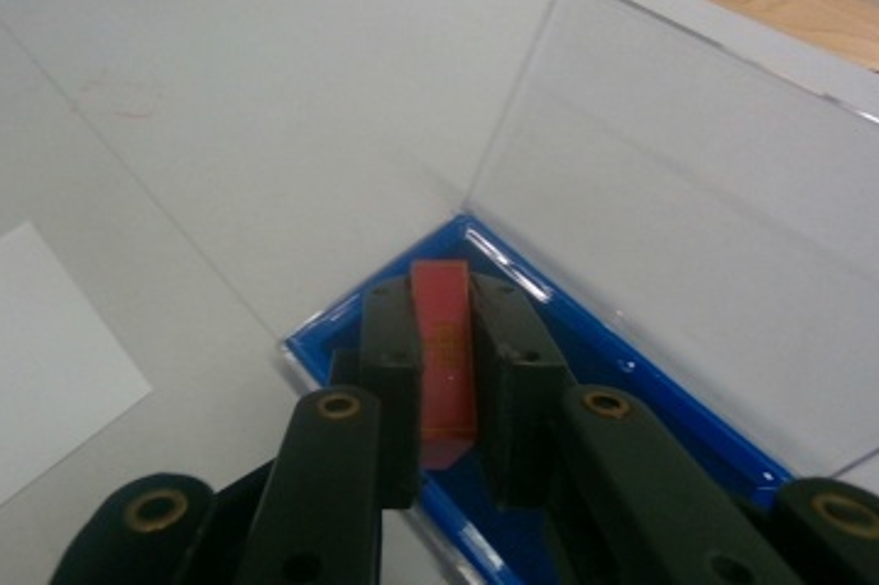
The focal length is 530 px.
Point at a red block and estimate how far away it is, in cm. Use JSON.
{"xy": [441, 353], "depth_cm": 9.5}
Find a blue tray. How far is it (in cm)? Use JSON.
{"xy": [618, 365], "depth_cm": 16.6}
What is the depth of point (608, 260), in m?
0.205
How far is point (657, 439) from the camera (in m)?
0.064
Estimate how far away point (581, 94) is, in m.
0.257
